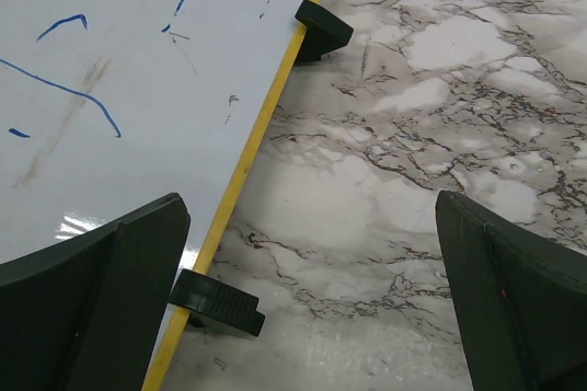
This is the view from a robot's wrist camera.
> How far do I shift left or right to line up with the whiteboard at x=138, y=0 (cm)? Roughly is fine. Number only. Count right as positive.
-8
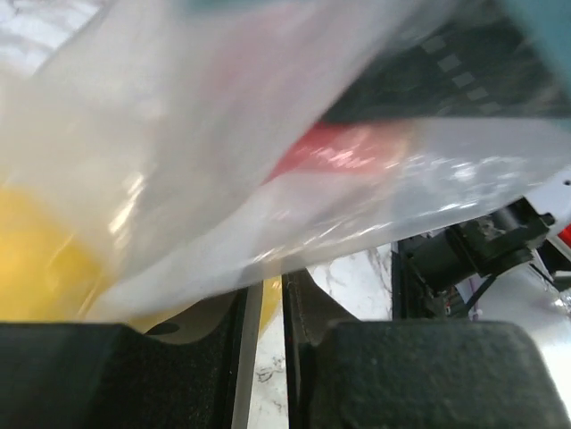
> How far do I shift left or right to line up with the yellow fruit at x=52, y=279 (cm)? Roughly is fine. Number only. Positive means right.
-12
